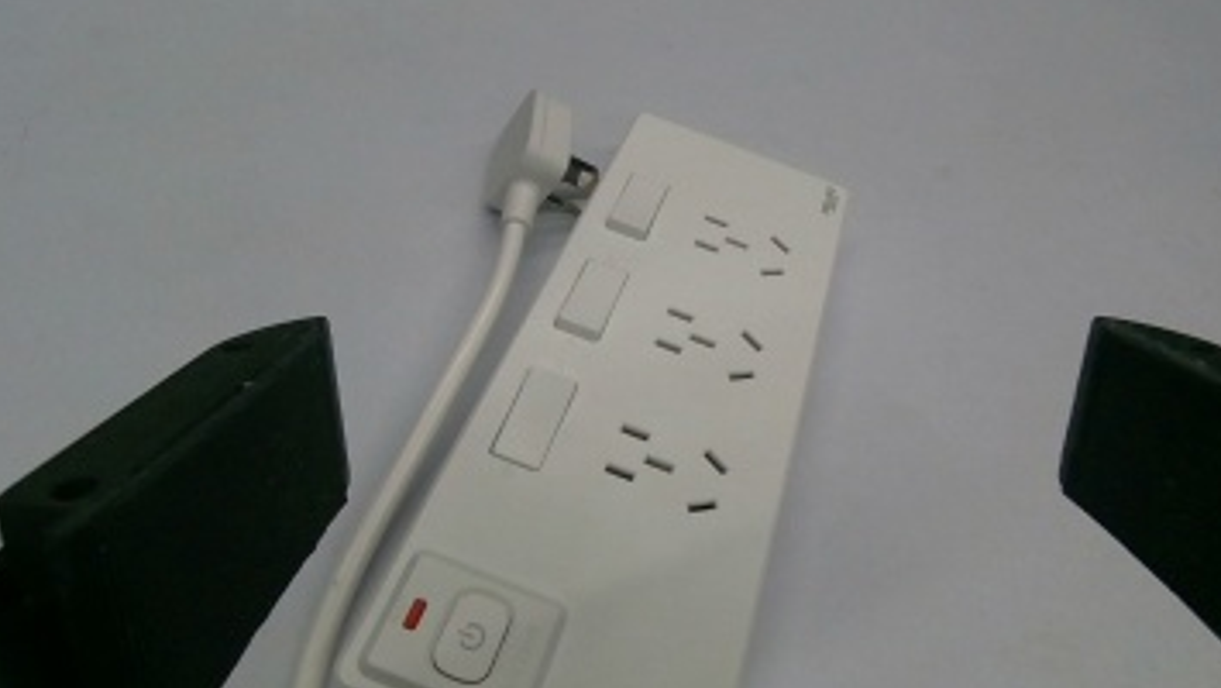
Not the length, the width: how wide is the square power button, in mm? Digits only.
12
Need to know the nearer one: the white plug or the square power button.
square power button
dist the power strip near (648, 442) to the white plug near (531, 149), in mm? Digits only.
107
